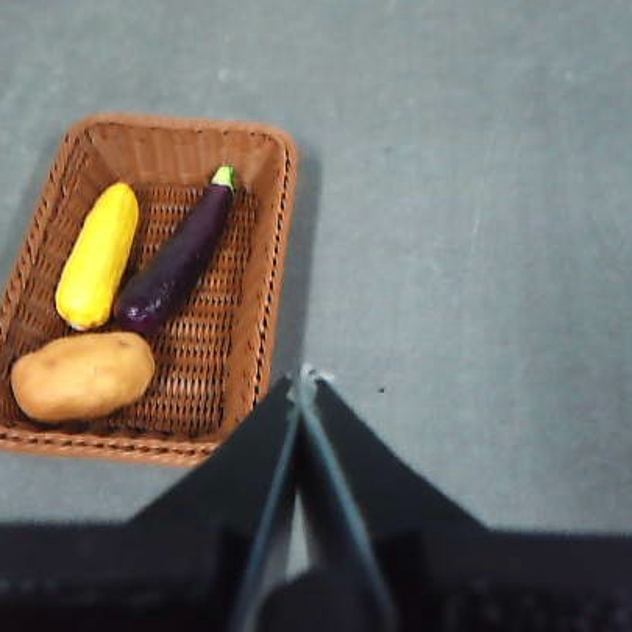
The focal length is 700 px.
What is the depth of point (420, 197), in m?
0.631
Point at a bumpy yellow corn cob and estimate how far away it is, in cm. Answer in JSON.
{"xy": [99, 255], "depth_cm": 52.2}
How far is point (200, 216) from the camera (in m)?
0.555
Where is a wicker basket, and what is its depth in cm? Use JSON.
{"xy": [206, 348], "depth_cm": 53.2}
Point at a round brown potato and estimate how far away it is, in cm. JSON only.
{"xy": [83, 375], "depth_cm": 45.5}
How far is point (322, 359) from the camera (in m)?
0.542
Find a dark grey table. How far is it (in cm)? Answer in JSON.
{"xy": [515, 195], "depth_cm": 63.5}
